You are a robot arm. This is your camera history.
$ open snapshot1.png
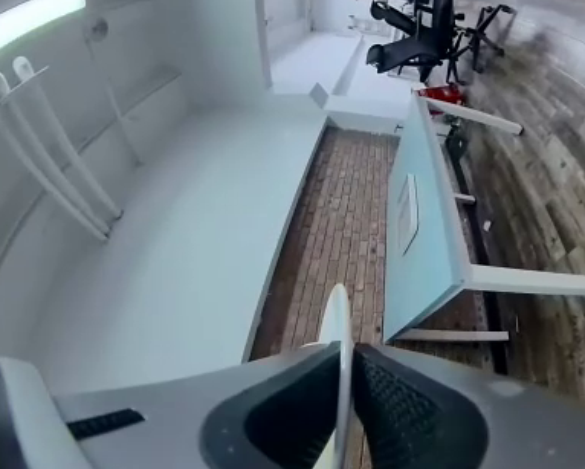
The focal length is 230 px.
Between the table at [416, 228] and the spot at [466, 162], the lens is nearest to the table at [416, 228].
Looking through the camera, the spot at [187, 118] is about 2.61 meters away.
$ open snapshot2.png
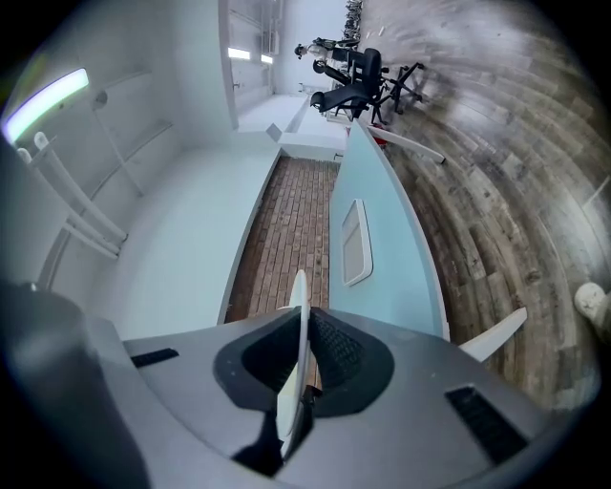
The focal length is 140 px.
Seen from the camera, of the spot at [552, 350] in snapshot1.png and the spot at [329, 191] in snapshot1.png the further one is the spot at [329, 191] in snapshot1.png.
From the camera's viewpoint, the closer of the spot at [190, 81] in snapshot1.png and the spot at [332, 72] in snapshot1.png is the spot at [190, 81] in snapshot1.png.
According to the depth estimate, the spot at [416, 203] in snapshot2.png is 1.13 meters from the camera.
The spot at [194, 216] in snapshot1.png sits 1.65 meters from the camera.
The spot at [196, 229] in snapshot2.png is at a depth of 1.02 meters.
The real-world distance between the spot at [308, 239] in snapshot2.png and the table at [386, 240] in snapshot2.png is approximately 0.88 meters.
